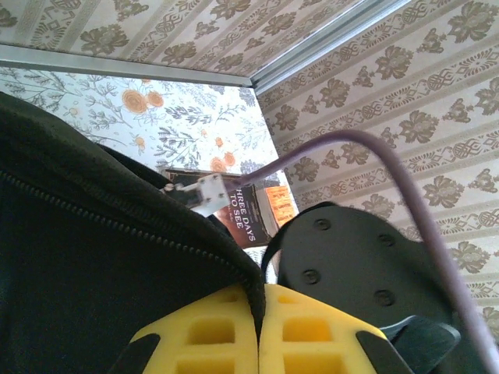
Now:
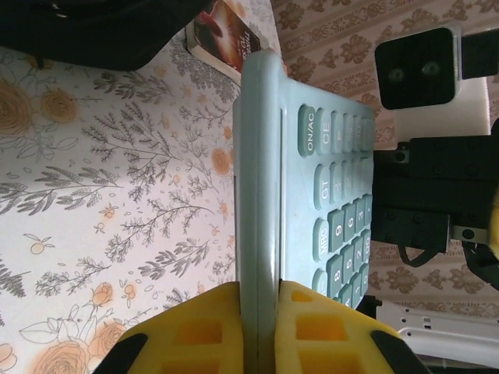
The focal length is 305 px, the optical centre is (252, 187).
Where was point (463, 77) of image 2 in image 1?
out of view
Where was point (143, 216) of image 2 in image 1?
out of view
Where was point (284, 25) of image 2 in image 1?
[282, 126]
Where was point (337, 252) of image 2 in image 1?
out of view
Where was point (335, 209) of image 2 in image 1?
out of view
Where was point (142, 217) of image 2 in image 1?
out of view
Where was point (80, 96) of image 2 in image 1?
out of view
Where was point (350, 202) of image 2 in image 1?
out of view
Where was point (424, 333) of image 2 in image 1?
out of view
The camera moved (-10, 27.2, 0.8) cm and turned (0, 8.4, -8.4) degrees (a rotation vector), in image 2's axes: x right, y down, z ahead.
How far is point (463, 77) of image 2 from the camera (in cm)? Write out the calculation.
In image 1: out of view, so can't triangulate
Depth by eye ≈ 15.9 cm
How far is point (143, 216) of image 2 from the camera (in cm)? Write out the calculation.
In image 1: out of view, so can't triangulate
Depth by eye ≈ 30.5 cm
